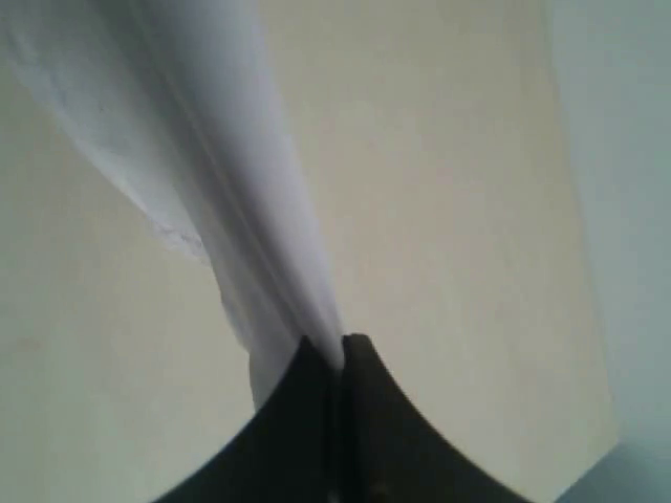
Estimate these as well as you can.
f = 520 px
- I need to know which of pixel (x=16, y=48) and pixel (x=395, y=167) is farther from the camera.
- Pixel (x=395, y=167).
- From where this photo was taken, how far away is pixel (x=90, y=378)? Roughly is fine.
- 0.33 metres from the camera.
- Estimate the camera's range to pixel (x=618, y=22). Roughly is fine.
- It's about 0.38 metres away.
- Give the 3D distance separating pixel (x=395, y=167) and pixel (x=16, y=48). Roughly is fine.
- roughly 0.26 metres
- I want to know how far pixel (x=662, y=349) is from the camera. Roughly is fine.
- I'd say 0.47 metres.
